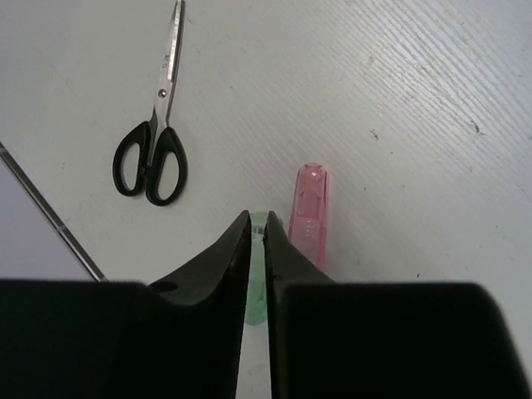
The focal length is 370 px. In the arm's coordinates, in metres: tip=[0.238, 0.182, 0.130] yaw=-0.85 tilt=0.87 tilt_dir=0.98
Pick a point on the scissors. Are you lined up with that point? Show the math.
Scissors: pixel (156, 139)
Spot straight below the gripper: (308, 194)
Gap right in the picture ≈ -0.122 m
Gap up in the picture ≈ 0.038 m
Picture right, in the arm's axes = (cos(yaw), sin(yaw)) = (cos(-0.85), sin(-0.85)) = (0.660, -0.751)
Picture up, in the arm's axes = (-sin(yaw), cos(yaw)) = (0.751, 0.660)
Move = gap right × picture right + gap up × picture up = -0.122 × (0.660, -0.751) + 0.038 × (0.751, 0.660) = (-0.052, 0.117) m
Target = tip + move = (0.238, 0.182) + (-0.052, 0.117) = (0.186, 0.299) m
Length of the move = √((-0.052)² + 0.117²) = 0.128 m
Lined up (within 0.02 m)? 0.128 ≥ 0.02, so no
